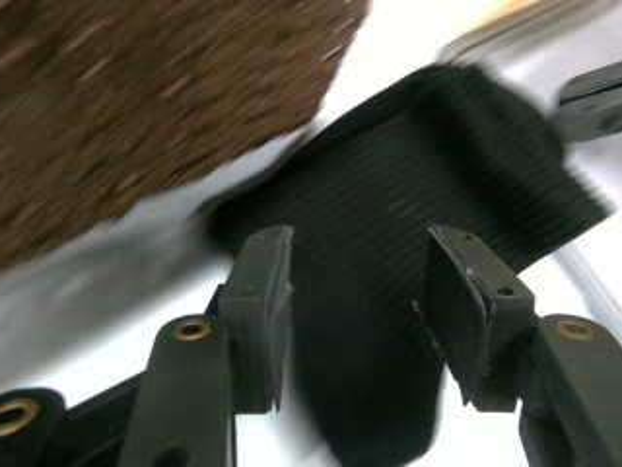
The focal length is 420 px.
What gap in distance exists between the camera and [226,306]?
6.9 centimetres

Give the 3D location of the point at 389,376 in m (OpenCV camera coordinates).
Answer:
(0.023, 0.041, 0.120)

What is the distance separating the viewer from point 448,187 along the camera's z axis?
0.158m

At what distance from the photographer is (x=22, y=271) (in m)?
0.124

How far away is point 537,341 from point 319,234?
0.230 feet

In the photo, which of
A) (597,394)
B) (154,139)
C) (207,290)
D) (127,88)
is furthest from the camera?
(207,290)

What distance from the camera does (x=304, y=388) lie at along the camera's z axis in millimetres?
133

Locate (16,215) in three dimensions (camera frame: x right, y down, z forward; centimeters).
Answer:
(-7.1, -0.4, 10.2)

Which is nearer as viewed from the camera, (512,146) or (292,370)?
(292,370)

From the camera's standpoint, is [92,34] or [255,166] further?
[255,166]

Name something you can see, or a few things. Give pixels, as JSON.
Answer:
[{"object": "ribbed sock", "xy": [413, 183]}]

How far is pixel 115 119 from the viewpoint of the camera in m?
0.096

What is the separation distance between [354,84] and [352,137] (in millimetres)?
33

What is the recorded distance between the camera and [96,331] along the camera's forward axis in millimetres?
125

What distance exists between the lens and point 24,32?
6.2 centimetres

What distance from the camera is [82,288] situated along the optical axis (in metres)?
0.127

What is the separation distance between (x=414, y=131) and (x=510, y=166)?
0.038m

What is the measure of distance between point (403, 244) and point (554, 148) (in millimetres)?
78
